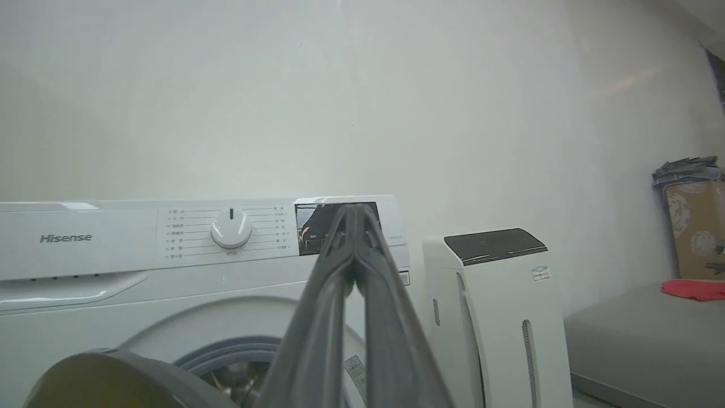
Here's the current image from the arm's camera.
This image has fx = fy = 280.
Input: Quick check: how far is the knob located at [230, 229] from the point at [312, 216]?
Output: 5.1in
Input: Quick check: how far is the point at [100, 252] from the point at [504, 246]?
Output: 35.8in
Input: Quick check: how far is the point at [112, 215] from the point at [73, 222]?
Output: 1.8in
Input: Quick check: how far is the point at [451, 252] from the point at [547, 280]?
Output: 12.2in
